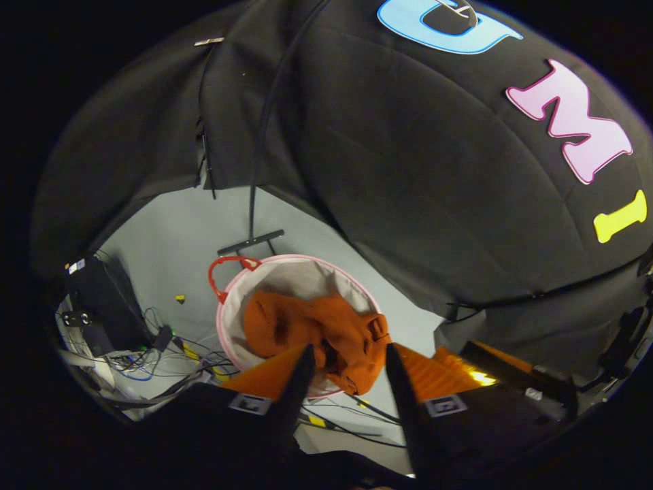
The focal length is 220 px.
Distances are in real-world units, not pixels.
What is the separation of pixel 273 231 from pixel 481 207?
0.840 meters

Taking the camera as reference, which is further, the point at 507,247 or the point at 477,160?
the point at 507,247

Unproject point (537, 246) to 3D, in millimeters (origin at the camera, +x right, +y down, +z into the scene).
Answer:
(686, 0, 459)

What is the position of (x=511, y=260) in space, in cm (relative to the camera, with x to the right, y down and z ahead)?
(66.9, 6.5, 57.7)

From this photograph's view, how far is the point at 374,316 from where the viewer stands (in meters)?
0.485

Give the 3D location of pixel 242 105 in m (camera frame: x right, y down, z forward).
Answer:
(-0.338, -0.591, 0.613)

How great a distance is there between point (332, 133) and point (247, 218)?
0.615 m

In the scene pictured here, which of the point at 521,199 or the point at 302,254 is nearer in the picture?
the point at 521,199

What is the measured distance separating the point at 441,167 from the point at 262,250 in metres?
0.788

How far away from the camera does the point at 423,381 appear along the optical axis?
0.251ft

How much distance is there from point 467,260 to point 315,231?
0.695 metres

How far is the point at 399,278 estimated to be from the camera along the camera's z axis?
99.9cm

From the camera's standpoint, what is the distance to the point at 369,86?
402 mm

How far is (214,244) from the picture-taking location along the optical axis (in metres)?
0.902

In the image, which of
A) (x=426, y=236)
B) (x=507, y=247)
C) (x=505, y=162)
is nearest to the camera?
(x=505, y=162)

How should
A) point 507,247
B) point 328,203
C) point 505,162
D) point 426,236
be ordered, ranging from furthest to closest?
1. point 328,203
2. point 426,236
3. point 507,247
4. point 505,162

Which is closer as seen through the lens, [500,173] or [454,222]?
[500,173]

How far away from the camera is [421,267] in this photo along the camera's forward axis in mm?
901

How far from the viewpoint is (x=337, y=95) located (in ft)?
1.531

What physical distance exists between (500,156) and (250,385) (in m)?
0.649

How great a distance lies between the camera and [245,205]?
3.348 ft

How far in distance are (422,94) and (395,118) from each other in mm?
111

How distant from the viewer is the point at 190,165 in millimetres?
864
